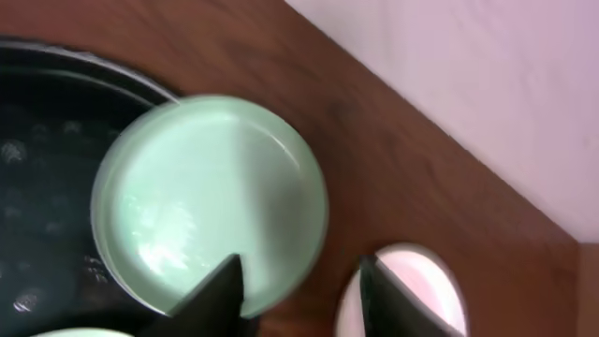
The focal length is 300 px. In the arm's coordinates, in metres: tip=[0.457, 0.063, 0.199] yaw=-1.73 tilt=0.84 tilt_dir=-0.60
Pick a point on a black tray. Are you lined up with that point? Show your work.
Black tray: pixel (37, 140)
Spot straight below the gripper: (199, 268)
Gap right in the picture ≈ -0.135 m
Gap up in the picture ≈ 0.095 m
Picture right, in the arm's axes = (cos(yaw), sin(yaw)) = (cos(-1.73), sin(-1.73)) = (-0.159, -0.987)
Picture up, in the arm's axes = (-sin(yaw), cos(yaw)) = (0.987, -0.159)
Move = gap right * picture right + gap up * picture up = -0.135 * (-0.159, -0.987) + 0.095 * (0.987, -0.159) = (0.115, 0.118) m
Goal = tip + move = (0.457, 0.063) + (0.115, 0.118) = (0.572, 0.181) m
Distance to move = sqrt(0.115^2 + 0.118^2) = 0.165 m
Lined up (within 0.02 m)? 0.165 >= 0.02, so no
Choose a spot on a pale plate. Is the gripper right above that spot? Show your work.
Pale plate: pixel (211, 200)
Spot straight below the gripper: (199, 268)
Gap right in the picture ≈ 0.004 m
Gap up in the picture ≈ 0.059 m
Picture right, in the arm's axes = (cos(yaw), sin(yaw)) = (cos(-1.73), sin(-1.73)) = (-0.159, -0.987)
Picture up, in the arm's axes = (-sin(yaw), cos(yaw)) = (0.987, -0.159)
Move = gap right * picture right + gap up * picture up = 0.004 * (-0.159, -0.987) + 0.059 * (0.987, -0.159) = (0.058, -0.013) m
Goal = tip + move = (0.457, 0.063) + (0.058, -0.013) = (0.515, 0.050) m
Distance to move = sqrt(0.058^2 + (-0.013)^2) = 0.059 m
Lined up (within 0.02 m)? 0.059 >= 0.02, so no
